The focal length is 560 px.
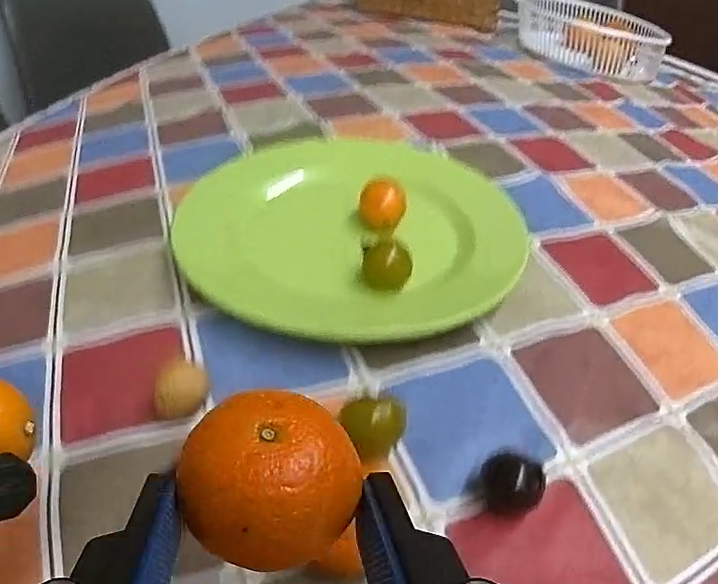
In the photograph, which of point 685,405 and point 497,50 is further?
point 497,50

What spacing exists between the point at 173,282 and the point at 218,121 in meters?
0.256

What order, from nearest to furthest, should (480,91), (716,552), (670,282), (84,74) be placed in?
(716,552) < (670,282) < (480,91) < (84,74)

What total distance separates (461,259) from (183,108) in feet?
1.205

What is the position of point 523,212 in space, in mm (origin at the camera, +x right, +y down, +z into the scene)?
(122, -59, 401)

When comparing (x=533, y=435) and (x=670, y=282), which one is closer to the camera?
(x=533, y=435)

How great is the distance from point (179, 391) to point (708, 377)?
0.290 metres

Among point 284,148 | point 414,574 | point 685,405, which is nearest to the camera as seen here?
point 414,574

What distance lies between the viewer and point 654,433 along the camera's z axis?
9.83 inches

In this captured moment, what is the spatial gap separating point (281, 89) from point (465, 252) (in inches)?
13.70

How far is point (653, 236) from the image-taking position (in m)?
0.393

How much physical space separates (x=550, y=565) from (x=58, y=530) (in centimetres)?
20.2

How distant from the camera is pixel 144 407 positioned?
0.808ft

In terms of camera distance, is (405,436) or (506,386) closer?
(405,436)

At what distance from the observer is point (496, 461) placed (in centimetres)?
21.4

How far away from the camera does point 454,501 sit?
8.61 inches

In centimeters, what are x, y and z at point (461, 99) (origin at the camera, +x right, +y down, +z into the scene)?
(11.6, -20.8, 58.1)

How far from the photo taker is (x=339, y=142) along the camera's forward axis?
0.428 m

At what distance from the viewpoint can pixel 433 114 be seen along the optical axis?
0.540m

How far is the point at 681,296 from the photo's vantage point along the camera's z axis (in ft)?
1.110

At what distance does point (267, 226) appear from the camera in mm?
359

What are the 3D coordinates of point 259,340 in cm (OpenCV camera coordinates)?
(-5.1, 2.5, 28.5)

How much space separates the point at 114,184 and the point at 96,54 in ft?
2.674
